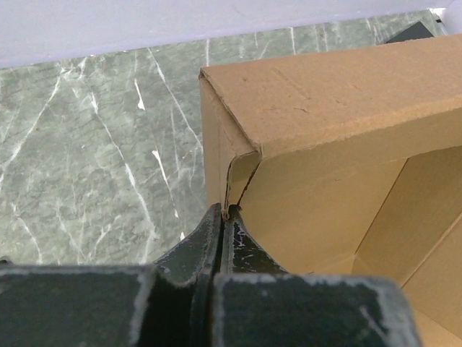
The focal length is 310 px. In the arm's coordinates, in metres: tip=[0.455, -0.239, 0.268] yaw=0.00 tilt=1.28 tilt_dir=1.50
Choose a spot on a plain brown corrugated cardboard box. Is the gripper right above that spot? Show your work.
Plain brown corrugated cardboard box: pixel (375, 144)
Going straight down, the gripper lands at: (226, 212)
Gap right in the image ≈ 0.052 m
Gap up in the image ≈ 0.021 m
Image right, in the arm's axes = (cos(yaw), sin(yaw)) = (cos(0.00), sin(0.00)) = (1.000, 0.000)
Image up, in the arm's axes = (-sin(yaw), cos(yaw)) = (0.000, 1.000)
Move = gap right · image right + gap up · image up = 0.052 · (1.000, 0.000) + 0.021 · (0.000, 1.000) = (0.052, 0.021) m
Goal = tip + move = (0.455, -0.239) + (0.052, 0.021) = (0.507, -0.218) m
Length of the move = √(0.052² + 0.021²) = 0.056 m
Lined up (within 0.02 m)? 0.056 ≥ 0.02, so no
